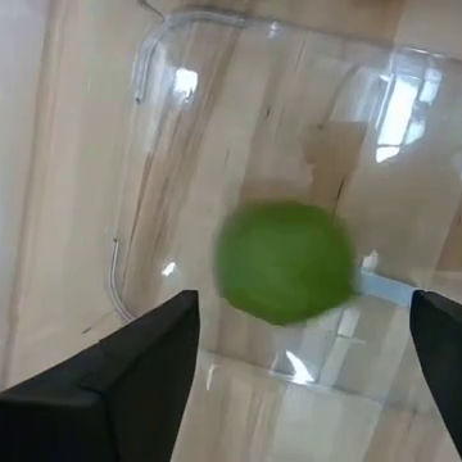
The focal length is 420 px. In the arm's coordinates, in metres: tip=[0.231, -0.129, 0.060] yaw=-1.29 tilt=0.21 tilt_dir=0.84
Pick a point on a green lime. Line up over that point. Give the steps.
Green lime: pixel (285, 261)
Going straight down, the gripper lands at: (310, 278)
Gap right in the picture ≈ -0.009 m
Gap up in the picture ≈ 0.006 m
Picture right, in the arm's axes = (cos(yaw), sin(yaw)) = (cos(-1.29), sin(-1.29)) = (0.277, -0.961)
Picture up, in the arm's axes = (-sin(yaw), cos(yaw)) = (0.961, 0.277)
Move = gap right * picture right + gap up * picture up = -0.009 * (0.277, -0.961) + 0.006 * (0.961, 0.277) = (0.003, 0.010) m
New position = tip + move = (0.231, -0.129) + (0.003, 0.010) = (0.234, -0.119) m
Distance to move = sqrt(0.003^2 + 0.010^2) = 0.010 m
Lined up before moving (within 0.02 m)? 0.010 < 0.02, so yes
